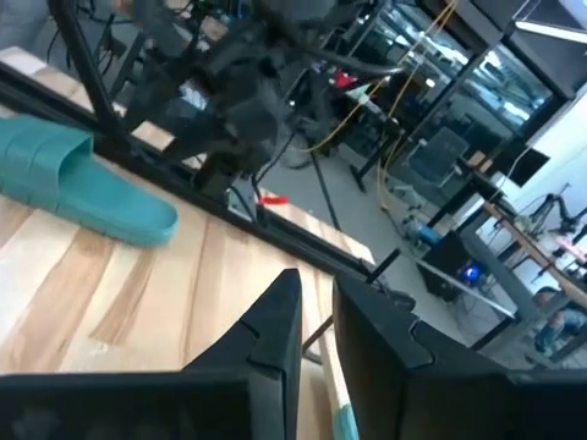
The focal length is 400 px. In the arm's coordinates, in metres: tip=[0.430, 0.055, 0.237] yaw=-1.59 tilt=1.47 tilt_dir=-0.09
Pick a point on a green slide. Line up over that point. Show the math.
Green slide: pixel (22, 154)
Going straight down, the gripper lands: below the image
Offset right in the image ≈ -0.191 m
Offset up in the image ≈ 0.285 m
Image right, in the arm's axes = (cos(yaw), sin(yaw)) = (cos(-1.59), sin(-1.59)) = (-0.019, -1.000)
Image up, in the arm's axes = (-sin(yaw), cos(yaw)) = (1.000, -0.019)
Move = offset right * image right + offset up * image up = -0.191 * (-0.019, -1.000) + 0.285 * (1.000, -0.019) = (0.289, 0.186) m
Goal = tip + move = (0.430, 0.055) + (0.289, 0.186) = (0.719, 0.241) m
Distance to move = sqrt(0.289^2 + 0.186^2) = 0.344 m
Already lined up (within 0.02 m)? 0.344 >= 0.02, so no
